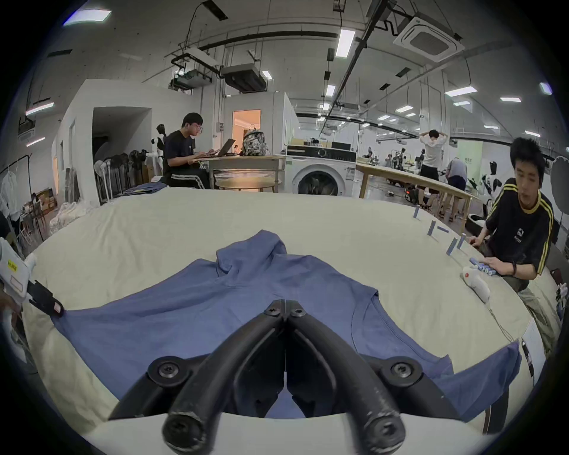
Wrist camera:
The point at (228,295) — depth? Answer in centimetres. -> 27 cm
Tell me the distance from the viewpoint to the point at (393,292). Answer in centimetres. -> 28 cm
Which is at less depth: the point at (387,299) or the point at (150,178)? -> the point at (387,299)
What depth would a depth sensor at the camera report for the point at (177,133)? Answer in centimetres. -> 137 cm
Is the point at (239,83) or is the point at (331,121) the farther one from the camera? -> the point at (331,121)
